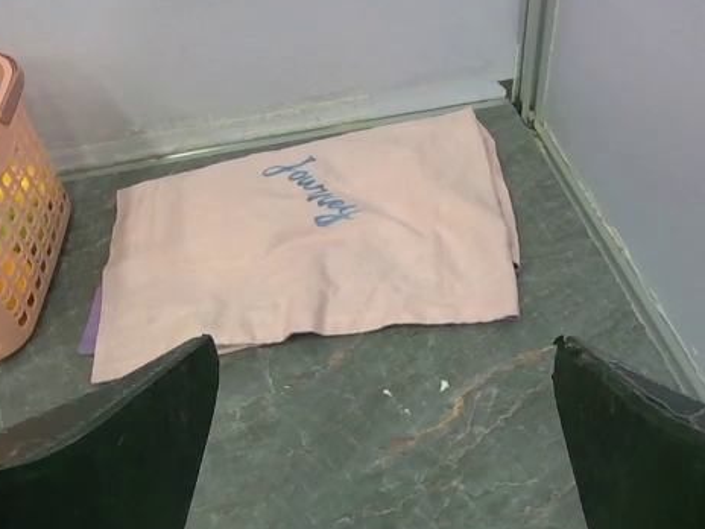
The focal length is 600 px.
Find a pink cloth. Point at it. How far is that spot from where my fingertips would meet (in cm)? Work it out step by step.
Where the fingertips would meet: at (382, 344), depth ≈ 14.9 cm
Pink cloth: at (368, 230), depth ≈ 59.1 cm
Ahead = object depth − fingertip depth = 59.1 − 14.9 = 44.2 cm
Right of the fingertips ≈ -2.0 cm
Down from the fingertips ≈ -6.4 cm
Straight-line distance = √(ahead² + right² + down²) = √(44.2² + (-2.0)² + (-6.4)²) = 44.7 cm
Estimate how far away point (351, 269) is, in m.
0.564
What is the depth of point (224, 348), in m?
0.524
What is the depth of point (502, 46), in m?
0.754
